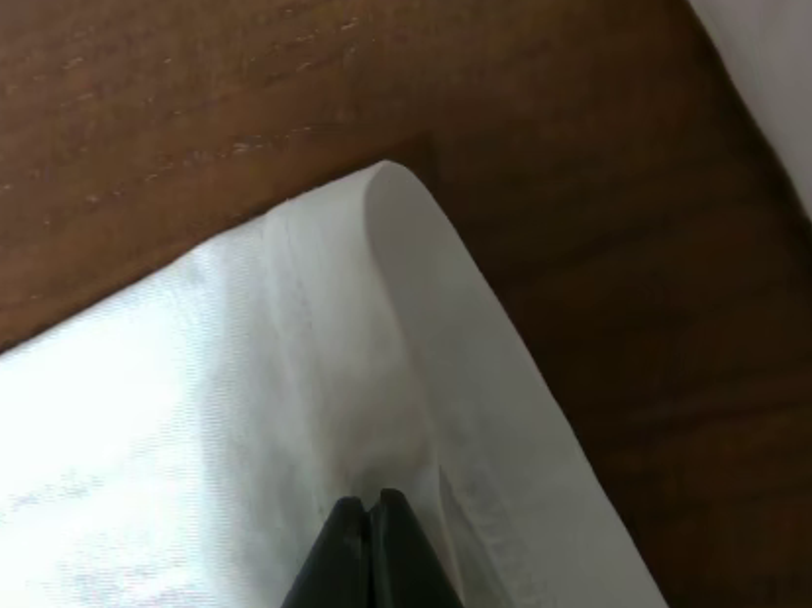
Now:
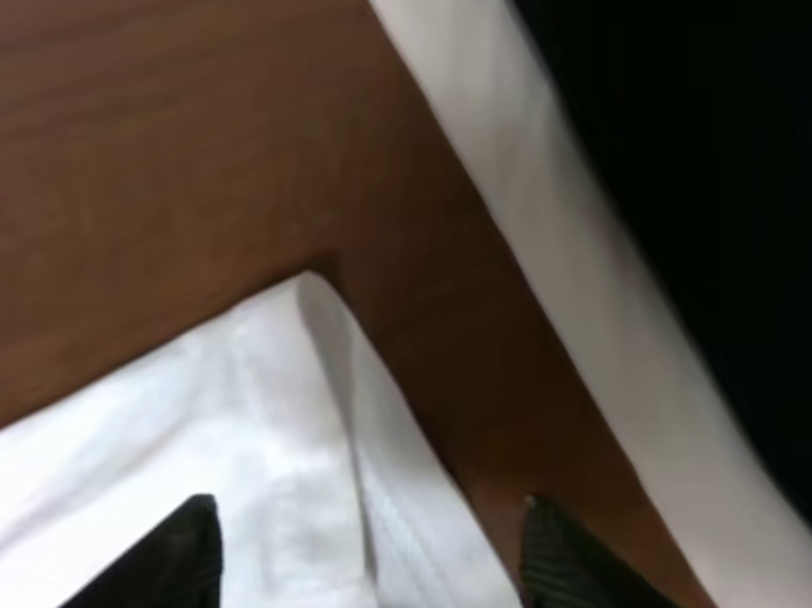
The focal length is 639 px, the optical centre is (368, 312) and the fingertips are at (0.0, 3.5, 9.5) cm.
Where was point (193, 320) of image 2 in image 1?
[215, 229]
